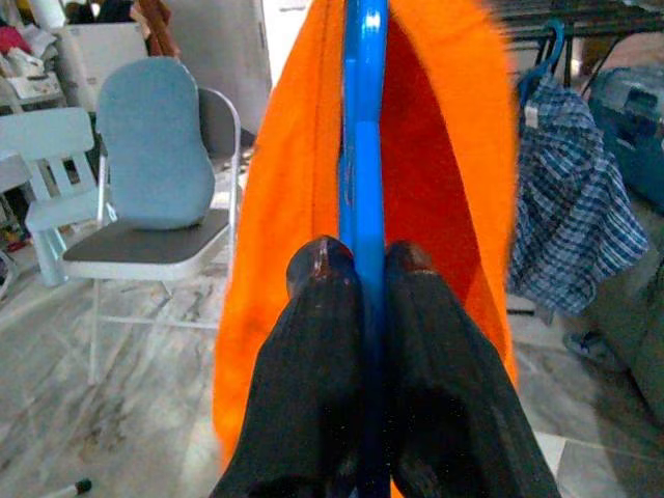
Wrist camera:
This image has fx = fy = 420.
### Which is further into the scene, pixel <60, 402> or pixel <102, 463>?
That's pixel <60, 402>.

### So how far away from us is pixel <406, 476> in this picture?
0.064 meters from the camera.

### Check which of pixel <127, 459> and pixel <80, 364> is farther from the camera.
My answer is pixel <80, 364>.

